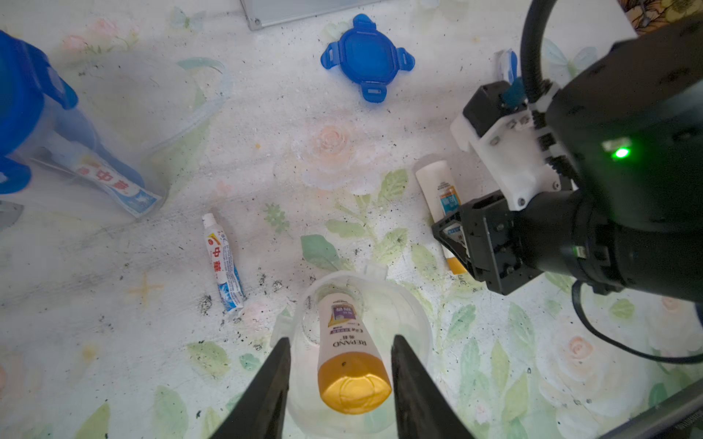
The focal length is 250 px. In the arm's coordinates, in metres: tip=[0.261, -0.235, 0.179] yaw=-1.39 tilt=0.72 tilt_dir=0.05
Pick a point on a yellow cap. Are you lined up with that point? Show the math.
Yellow cap: at (352, 361)
Going straight down, the gripper lands at: (329, 316)
Error right in the picture ≈ 0.010 m
Error up in the picture ≈ -0.017 m
Picture right, in the arm's axes = (cos(yaw), sin(yaw)) = (cos(-1.39), sin(-1.39)) = (0.180, -0.984)
Picture up, in the arm's axes = (-sin(yaw), cos(yaw)) = (0.984, 0.180)
Move = error right × picture right + error up × picture up = 0.010 × (0.180, -0.984) + (-0.017) × (0.984, 0.180) = (-0.015, -0.013) m
Target = tip + move = (0.261, -0.235) + (-0.015, -0.013) = (0.246, -0.248) m
Length of the move = √((-0.015)² + (-0.013)²) = 0.01985 m
Lined up (within 0.02 m)? 0.01985 < 0.02, so yes
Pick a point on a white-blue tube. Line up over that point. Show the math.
White-blue tube: at (222, 261)
Going straight down, the gripper lands at: (329, 316)
Error right in the picture ≈ -0.101 m
Error up in the picture ≈ 0.041 m
Picture right, in the arm's axes = (cos(yaw), sin(yaw)) = (cos(-1.39), sin(-1.39)) = (0.180, -0.984)
Picture up, in the arm's axes = (-sin(yaw), cos(yaw)) = (0.984, 0.180)
Move = error right × picture right + error up × picture up = -0.101 × (0.180, -0.984) + 0.041 × (0.984, 0.180) = (0.022, 0.107) m
Target = tip + move = (0.261, -0.235) + (0.022, 0.107) = (0.283, -0.128) m
Length of the move = √(0.022² + 0.107²) = 0.109 m
Lined up to begin with (within 0.02 m)? 0.109 ≥ 0.02, so no
